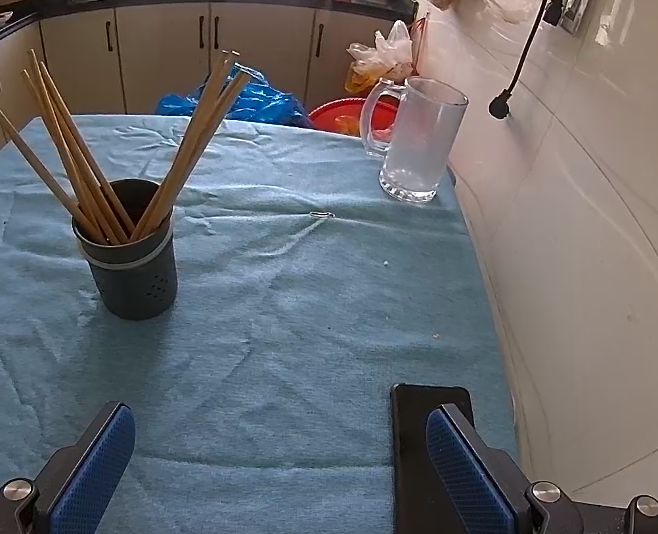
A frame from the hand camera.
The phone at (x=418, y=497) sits 26.5 cm from the camera.
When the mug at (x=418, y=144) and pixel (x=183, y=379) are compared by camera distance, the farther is the mug at (x=418, y=144).
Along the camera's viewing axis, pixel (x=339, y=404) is 31.6 cm out.
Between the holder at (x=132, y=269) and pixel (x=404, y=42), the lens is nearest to the holder at (x=132, y=269).
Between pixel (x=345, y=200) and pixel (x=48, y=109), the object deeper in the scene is pixel (x=345, y=200).
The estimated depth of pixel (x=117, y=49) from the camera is 123.5 cm.
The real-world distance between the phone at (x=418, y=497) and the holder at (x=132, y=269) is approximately 28.0 cm.
